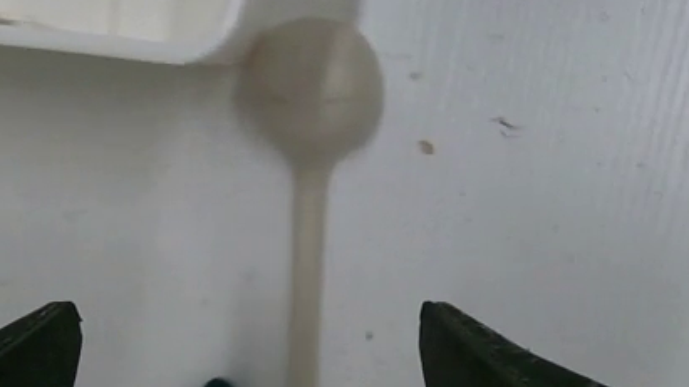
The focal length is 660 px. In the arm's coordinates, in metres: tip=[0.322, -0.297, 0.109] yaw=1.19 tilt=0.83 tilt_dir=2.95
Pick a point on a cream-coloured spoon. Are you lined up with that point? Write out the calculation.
Cream-coloured spoon: at (310, 72)
Going straight down, the gripper lands at: (306, 268)
Error right in the picture ~ 0.002 m
Error up in the picture ~ 0.070 m
Picture right, in the arm's axes = (cos(yaw), sin(yaw)) = (cos(1.19), sin(1.19)) = (0.372, 0.928)
Picture up, in the arm's axes = (-sin(yaw), cos(yaw)) = (-0.928, 0.372)
Move = error right * picture right + error up * picture up = 0.002 * (0.372, 0.928) + 0.070 * (-0.928, 0.372) = (-0.064, 0.028) m
Goal = tip + move = (0.322, -0.297) + (-0.064, 0.028) = (0.258, -0.269) m
Distance to move = sqrt((-0.064)**2 + 0.028**2) = 0.070 m
Lined up (within 0.02 m)? 0.070 >= 0.02, so no
